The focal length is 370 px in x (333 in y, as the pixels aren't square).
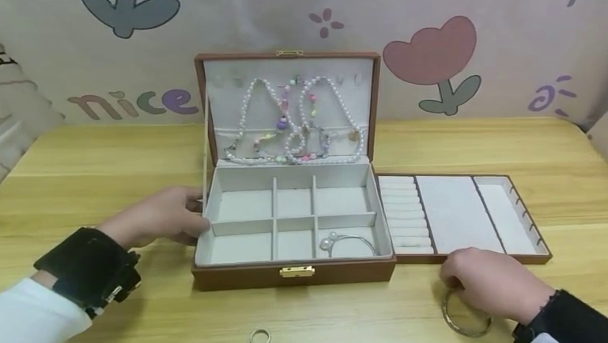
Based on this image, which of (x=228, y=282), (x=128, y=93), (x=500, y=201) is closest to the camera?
(x=228, y=282)

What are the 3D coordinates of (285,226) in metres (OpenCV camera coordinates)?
(-0.023, 0.081, 0.498)

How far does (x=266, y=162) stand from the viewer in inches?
20.89

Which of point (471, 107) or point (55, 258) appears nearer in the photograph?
point (55, 258)

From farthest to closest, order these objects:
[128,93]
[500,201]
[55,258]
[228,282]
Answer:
[128,93] > [500,201] > [228,282] > [55,258]

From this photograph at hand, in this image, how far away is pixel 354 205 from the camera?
54.2cm

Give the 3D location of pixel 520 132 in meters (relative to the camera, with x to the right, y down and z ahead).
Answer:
(0.413, -0.082, 0.667)

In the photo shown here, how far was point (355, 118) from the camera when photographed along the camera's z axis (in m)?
0.512

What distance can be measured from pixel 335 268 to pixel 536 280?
0.205 m

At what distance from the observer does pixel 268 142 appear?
20.72 inches

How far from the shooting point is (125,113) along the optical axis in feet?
2.169

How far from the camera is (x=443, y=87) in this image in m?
0.627

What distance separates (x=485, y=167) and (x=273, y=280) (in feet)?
1.288

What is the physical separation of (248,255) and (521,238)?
0.363 meters

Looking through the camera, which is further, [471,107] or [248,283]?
[471,107]

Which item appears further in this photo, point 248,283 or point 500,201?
point 500,201

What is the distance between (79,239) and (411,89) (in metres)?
0.533

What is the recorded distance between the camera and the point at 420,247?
0.474 metres

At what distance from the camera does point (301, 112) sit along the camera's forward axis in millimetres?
502

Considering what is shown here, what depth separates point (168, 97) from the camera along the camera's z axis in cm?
63.2

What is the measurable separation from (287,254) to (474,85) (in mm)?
457

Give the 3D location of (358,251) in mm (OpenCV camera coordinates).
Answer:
(72, 116, 485)

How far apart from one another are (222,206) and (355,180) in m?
0.201
